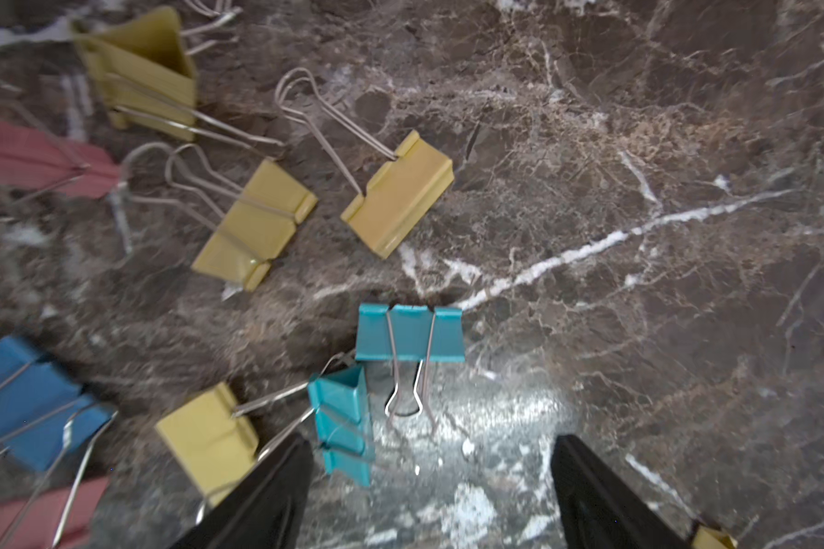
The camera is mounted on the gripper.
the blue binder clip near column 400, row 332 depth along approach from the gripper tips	58 mm
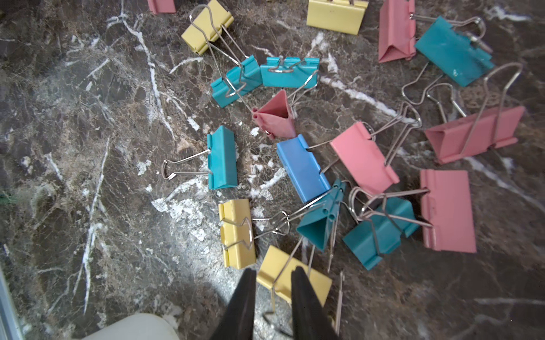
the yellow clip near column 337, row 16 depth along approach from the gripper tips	154 mm
